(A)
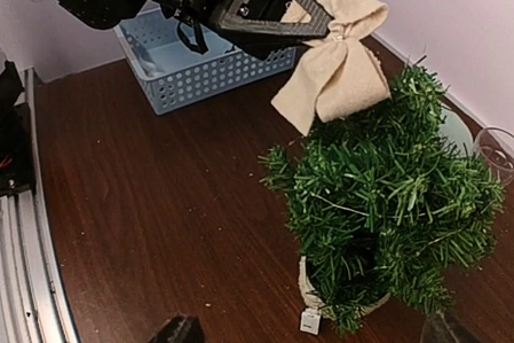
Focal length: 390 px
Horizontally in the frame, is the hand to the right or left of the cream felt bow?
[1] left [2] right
[1] left
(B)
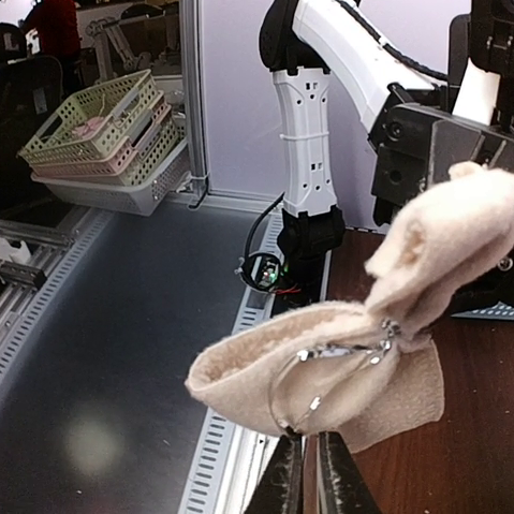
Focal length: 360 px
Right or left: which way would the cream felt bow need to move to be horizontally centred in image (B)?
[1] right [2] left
[2] left
